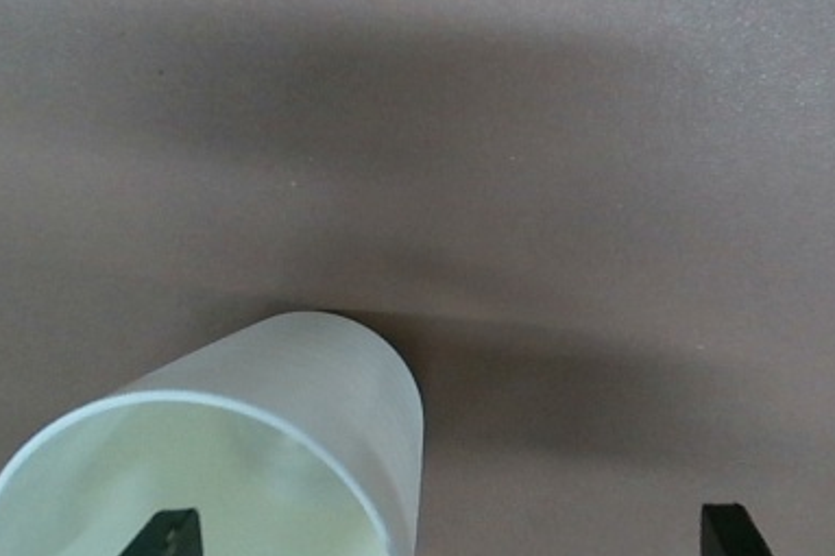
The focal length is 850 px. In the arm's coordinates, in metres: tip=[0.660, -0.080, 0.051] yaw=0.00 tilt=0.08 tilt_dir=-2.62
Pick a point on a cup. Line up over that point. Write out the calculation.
Cup: at (299, 387)
Spot straight below the gripper: (476, 411)
Error right in the image ~ -0.026 m
Error up in the image ~ 0.030 m
Image right, in the arm's axes = (cos(yaw), sin(yaw)) = (cos(0.00), sin(0.00)) = (1.000, 0.000)
Image up, in the arm's axes = (-sin(yaw), cos(yaw)) = (0.000, 1.000)
Move = error right * image right + error up * image up = -0.026 * (1.000, 0.000) + 0.030 * (0.000, 1.000) = (-0.026, 0.030) m
Target = tip + move = (0.660, -0.080) + (-0.026, 0.030) = (0.634, -0.050) m
Length of the move = sqrt((-0.026)**2 + 0.030**2) = 0.040 m
Lined up already (within 0.02 m)? 0.040 >= 0.02, so no
